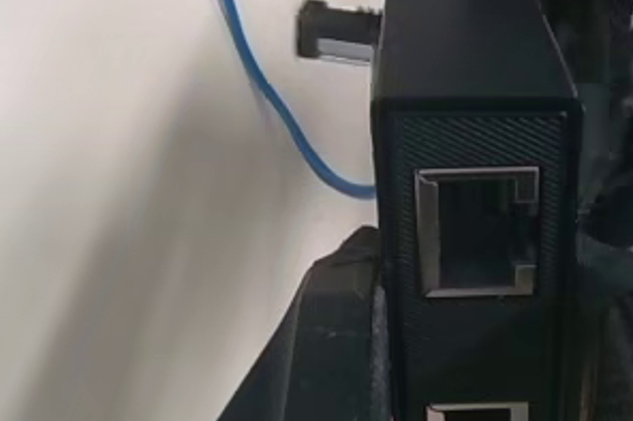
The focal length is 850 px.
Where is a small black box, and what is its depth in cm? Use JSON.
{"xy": [471, 216], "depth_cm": 8.4}
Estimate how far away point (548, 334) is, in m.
0.09
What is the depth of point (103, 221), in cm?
27.7
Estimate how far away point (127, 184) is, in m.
0.30
